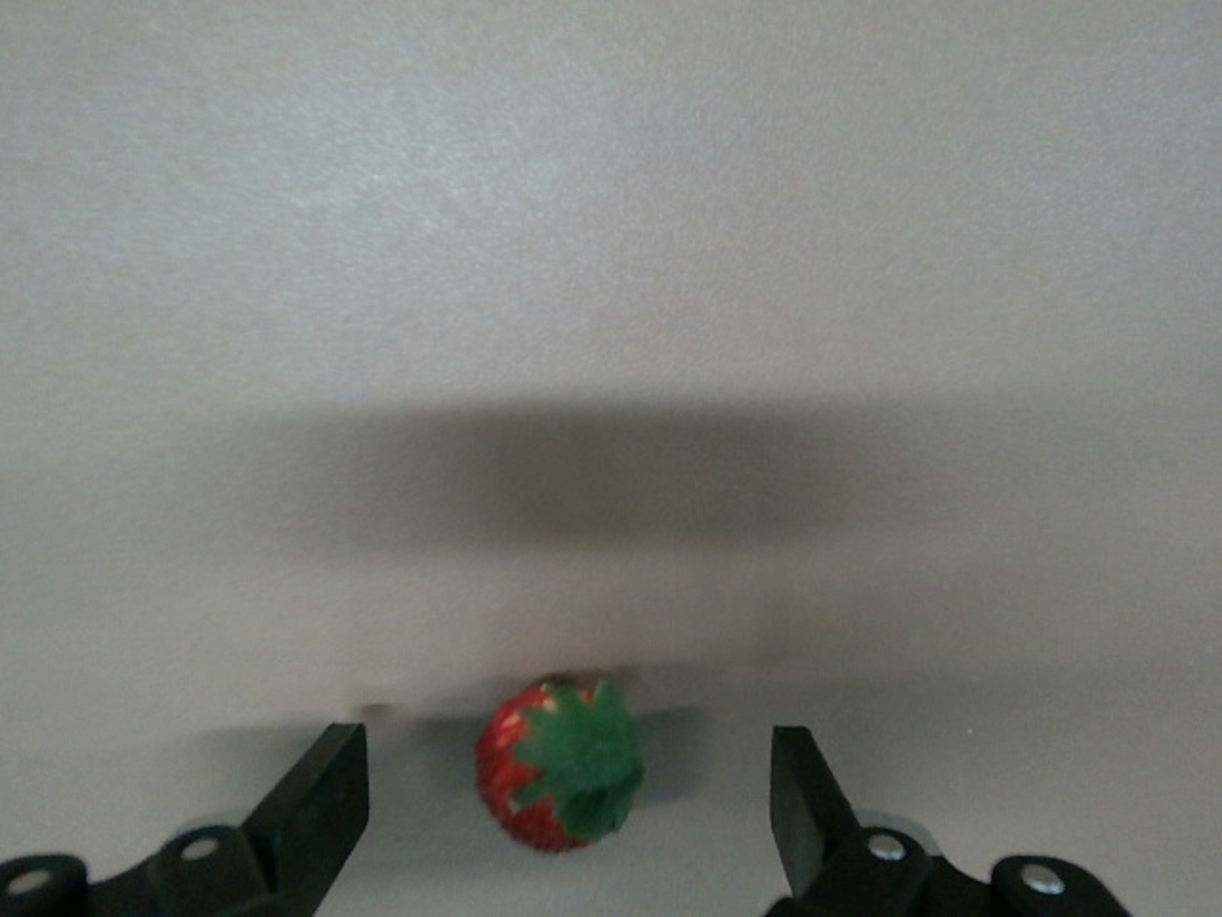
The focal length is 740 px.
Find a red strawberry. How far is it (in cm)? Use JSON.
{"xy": [558, 753], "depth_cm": 14.4}
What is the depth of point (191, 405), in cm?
14.1
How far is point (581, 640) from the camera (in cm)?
15.6
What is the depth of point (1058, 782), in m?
0.17
